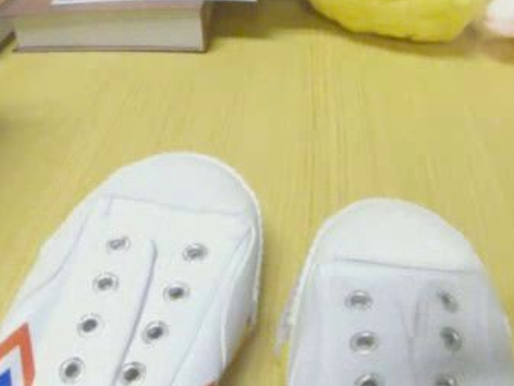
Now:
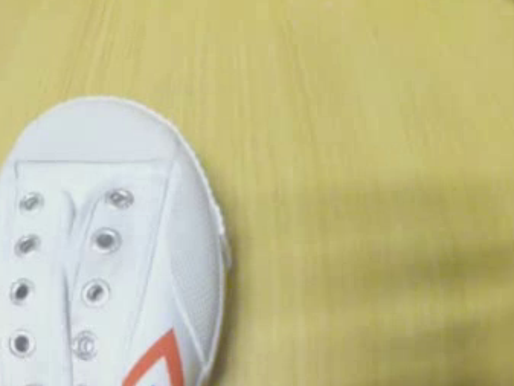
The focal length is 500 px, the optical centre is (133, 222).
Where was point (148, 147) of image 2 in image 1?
[454, 254]
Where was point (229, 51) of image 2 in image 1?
[453, 159]
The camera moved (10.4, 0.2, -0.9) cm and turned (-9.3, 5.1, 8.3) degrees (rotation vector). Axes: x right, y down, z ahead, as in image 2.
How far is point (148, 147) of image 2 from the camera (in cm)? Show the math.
Match in image 1: (454, 254)
Lens distortion: too large to triangulate
Estimated depth ~ 18.6 cm
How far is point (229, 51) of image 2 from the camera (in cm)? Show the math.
Match in image 1: (453, 159)
Lens distortion: too large to triangulate
Estimated depth ~ 26.9 cm
